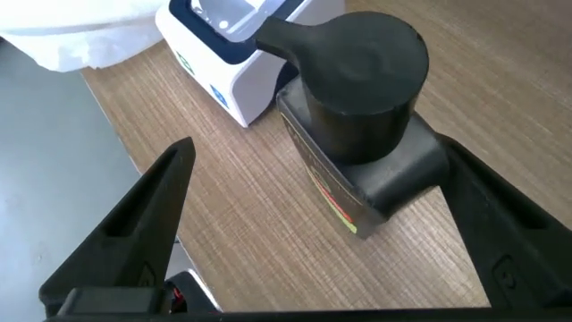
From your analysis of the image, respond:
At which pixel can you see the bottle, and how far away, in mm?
(363, 134), 79 mm

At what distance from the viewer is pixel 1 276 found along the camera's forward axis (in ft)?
3.49

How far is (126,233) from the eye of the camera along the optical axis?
0.266 ft

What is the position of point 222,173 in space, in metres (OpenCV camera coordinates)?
(-0.048, 0.010, 0.222)

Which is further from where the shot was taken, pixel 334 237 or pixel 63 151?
pixel 63 151

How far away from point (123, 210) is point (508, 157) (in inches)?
8.72

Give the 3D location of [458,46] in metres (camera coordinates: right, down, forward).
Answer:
(0.134, -0.089, 0.224)

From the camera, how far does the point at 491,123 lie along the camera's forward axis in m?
0.20

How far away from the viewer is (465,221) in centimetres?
9.5

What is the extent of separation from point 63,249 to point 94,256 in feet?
4.24

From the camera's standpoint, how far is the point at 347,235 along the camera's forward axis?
192 millimetres

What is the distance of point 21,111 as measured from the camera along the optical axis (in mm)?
1325

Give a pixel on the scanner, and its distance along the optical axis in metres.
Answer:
(223, 54), 0.186 metres

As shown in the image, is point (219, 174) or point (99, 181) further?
point (99, 181)

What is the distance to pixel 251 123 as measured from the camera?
0.23m

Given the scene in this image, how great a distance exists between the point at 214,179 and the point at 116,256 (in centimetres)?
15.1

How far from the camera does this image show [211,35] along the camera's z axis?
0.19 meters

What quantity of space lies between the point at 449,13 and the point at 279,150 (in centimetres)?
17.9

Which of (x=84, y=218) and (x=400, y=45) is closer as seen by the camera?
(x=400, y=45)
